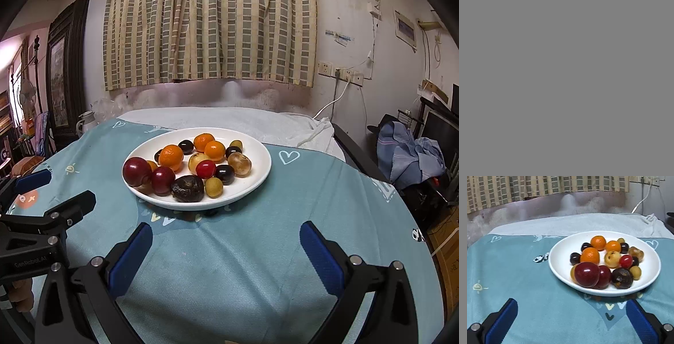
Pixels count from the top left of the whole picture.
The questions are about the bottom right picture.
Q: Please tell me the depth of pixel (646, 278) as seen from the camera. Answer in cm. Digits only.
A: 24
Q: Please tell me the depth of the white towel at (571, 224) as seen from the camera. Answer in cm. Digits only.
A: 56
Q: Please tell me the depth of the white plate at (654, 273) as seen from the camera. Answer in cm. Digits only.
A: 23
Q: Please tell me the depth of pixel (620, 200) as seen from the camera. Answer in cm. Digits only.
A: 104
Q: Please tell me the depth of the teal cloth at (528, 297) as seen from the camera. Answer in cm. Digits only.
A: 24
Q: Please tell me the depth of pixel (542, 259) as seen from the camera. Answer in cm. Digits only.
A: 35
